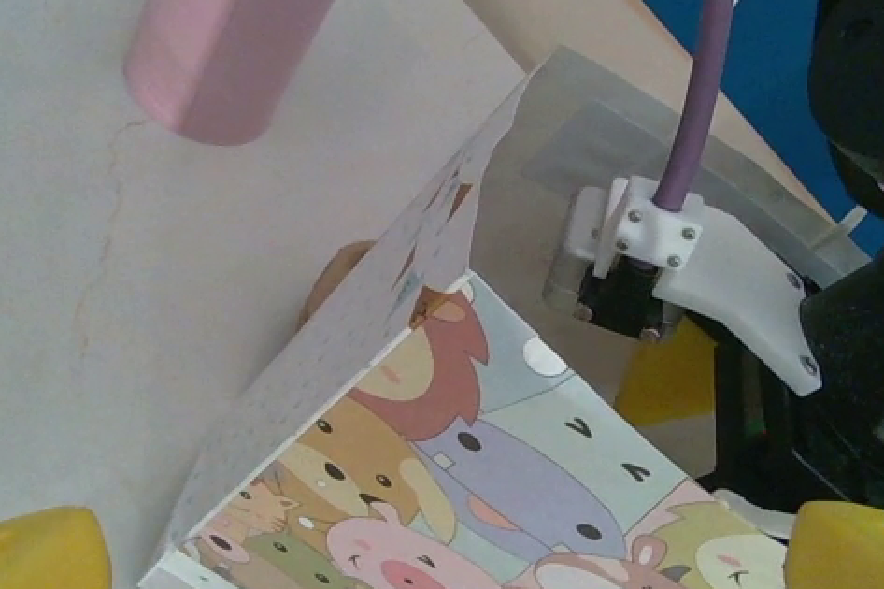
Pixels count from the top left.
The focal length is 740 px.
Q: Need the left-right offset of the pink cup at (236, 8) wrt the fingertips. Tell me briefly.
A: 11.6 cm left, more or less.
Q: Guess how far the pink cup at (236, 8) is from the lens. Tell me briefly.
A: About 41.2 cm.
